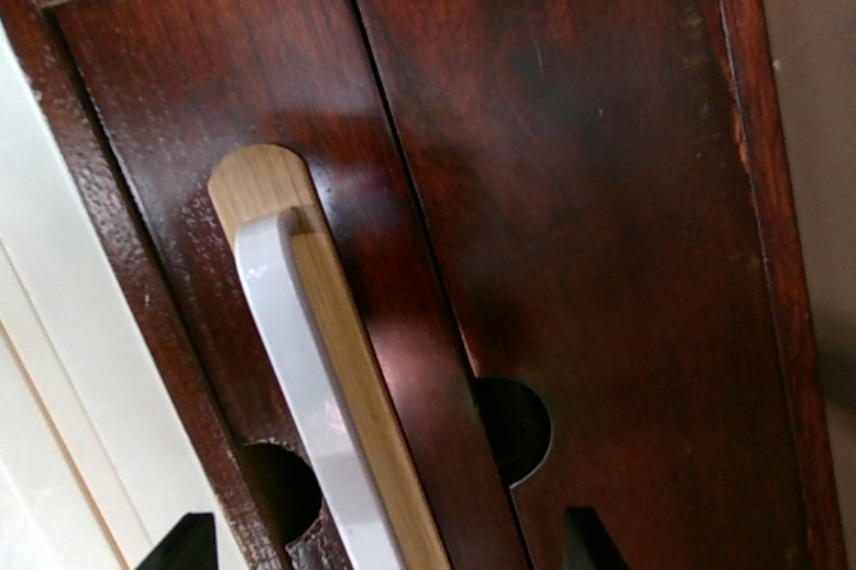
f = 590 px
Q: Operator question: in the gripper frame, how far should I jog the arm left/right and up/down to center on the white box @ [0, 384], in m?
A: Left by 0.124 m and up by 0.022 m.
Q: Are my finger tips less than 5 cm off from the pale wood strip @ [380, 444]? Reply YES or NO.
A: YES.
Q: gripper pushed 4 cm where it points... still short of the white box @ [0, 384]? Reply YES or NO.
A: NO.
